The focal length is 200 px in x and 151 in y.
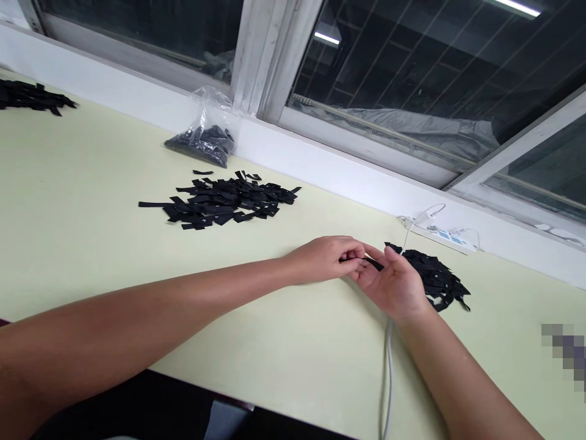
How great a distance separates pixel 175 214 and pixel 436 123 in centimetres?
91.1

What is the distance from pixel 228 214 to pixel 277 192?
0.17m

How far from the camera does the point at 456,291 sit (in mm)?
413

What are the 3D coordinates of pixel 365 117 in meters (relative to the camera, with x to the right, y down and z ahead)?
(0.281, -0.527, 0.736)

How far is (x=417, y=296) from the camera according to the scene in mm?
246

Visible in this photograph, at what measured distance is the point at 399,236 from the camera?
1.764 ft

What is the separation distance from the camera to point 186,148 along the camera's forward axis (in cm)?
51.9

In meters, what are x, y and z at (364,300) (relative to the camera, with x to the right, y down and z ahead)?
(0.117, 0.175, 0.320)

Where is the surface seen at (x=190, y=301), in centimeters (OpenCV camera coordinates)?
(-9.6, 10.1, 18.9)

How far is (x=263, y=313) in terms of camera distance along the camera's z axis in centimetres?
25.7

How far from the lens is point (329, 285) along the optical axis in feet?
1.06

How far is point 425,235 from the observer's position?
58.9 centimetres

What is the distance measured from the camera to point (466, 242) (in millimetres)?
597

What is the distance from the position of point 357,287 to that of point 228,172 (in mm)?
475

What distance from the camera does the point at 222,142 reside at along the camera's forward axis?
1.796ft

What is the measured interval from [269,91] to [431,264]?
2.487 feet

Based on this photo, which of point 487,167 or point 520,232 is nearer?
point 487,167

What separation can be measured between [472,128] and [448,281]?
706 millimetres

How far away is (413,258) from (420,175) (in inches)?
16.55
